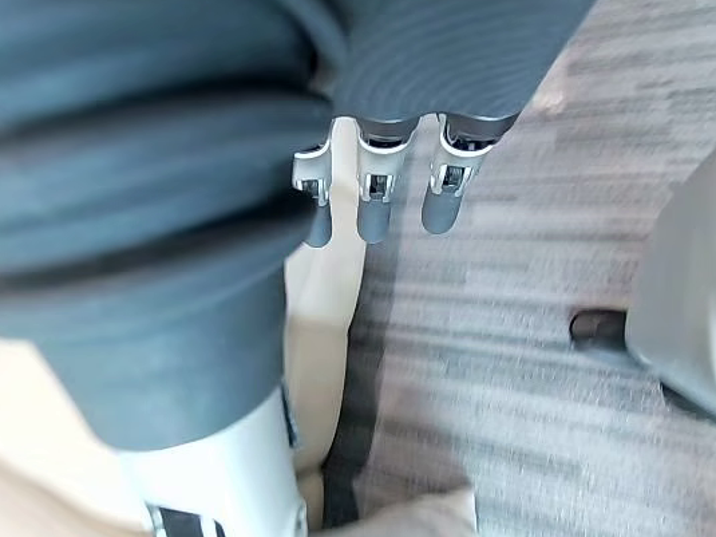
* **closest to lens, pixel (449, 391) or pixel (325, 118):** pixel (325, 118)
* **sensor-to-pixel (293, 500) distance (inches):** 3
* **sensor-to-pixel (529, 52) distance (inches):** 3
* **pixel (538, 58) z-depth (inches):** 3
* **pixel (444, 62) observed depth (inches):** 3
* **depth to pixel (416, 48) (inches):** 3
